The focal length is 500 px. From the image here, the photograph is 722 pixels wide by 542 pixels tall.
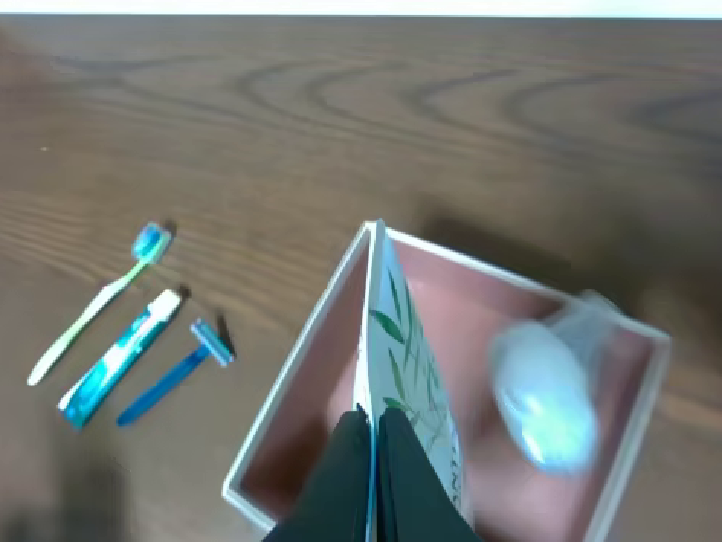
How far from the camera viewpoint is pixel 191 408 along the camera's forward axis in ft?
1.364

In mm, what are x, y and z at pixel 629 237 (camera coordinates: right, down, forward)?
(203, -25, 368)

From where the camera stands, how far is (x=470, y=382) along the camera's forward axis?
0.362 metres

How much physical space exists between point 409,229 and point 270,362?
0.160 metres

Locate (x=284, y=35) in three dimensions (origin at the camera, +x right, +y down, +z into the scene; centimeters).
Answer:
(-8.4, -25.9, 54.4)

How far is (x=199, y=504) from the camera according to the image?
0.385 meters

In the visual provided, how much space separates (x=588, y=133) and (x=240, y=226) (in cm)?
31.8

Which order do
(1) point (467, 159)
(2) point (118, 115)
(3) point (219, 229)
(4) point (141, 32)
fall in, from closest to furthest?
(1) point (467, 159) → (3) point (219, 229) → (2) point (118, 115) → (4) point (141, 32)

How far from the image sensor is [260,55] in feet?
1.784

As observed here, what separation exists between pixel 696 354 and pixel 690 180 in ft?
0.442

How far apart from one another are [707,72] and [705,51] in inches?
0.86

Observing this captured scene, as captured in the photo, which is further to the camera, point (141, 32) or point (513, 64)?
point (141, 32)

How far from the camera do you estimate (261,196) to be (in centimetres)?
47.4

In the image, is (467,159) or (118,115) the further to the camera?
(118,115)

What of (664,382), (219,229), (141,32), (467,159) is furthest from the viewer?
(141,32)

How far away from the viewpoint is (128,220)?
0.509 metres

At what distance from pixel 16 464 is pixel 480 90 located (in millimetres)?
536

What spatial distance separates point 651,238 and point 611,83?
14.7cm

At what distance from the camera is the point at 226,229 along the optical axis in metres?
0.471

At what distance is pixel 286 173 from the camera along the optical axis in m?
0.476

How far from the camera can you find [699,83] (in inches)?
15.55

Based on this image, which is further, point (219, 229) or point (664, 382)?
point (219, 229)

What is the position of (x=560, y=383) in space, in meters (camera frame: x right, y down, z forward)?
(0.094, 0.053, 0.229)
